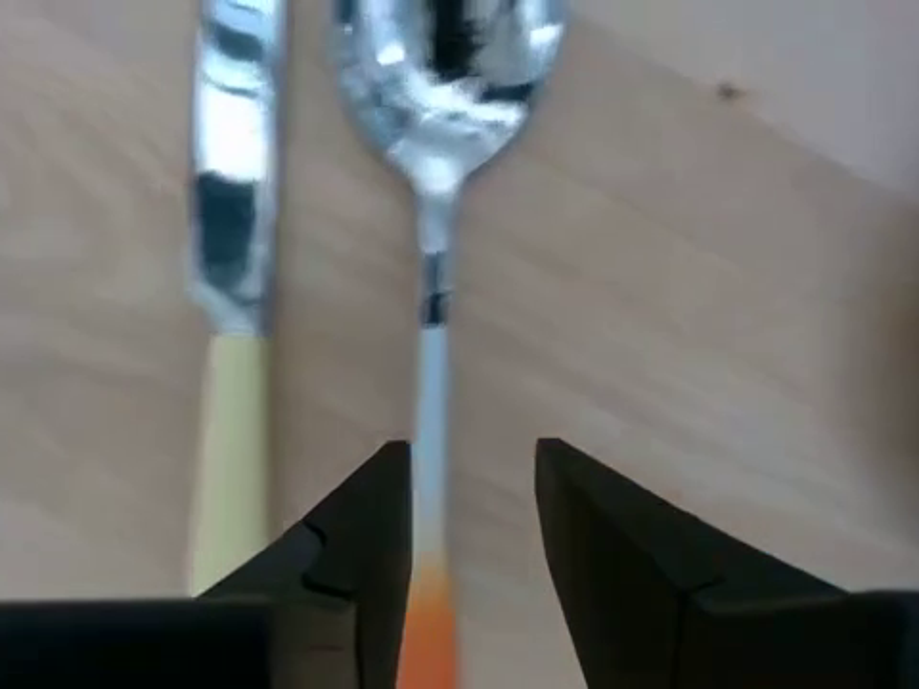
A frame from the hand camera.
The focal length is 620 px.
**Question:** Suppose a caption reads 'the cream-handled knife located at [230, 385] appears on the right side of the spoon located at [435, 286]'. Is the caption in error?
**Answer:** Yes

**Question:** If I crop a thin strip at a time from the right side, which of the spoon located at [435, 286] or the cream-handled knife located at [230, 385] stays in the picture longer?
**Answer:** The cream-handled knife

